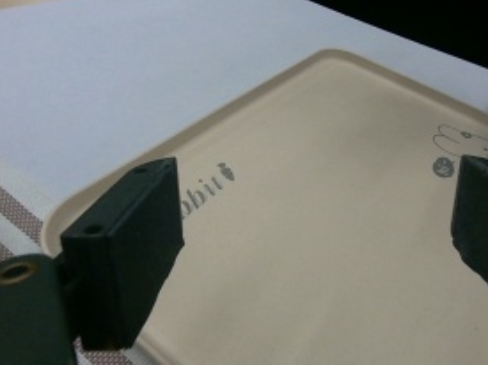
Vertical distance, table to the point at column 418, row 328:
0 mm
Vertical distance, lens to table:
210 mm
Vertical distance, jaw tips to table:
134 mm
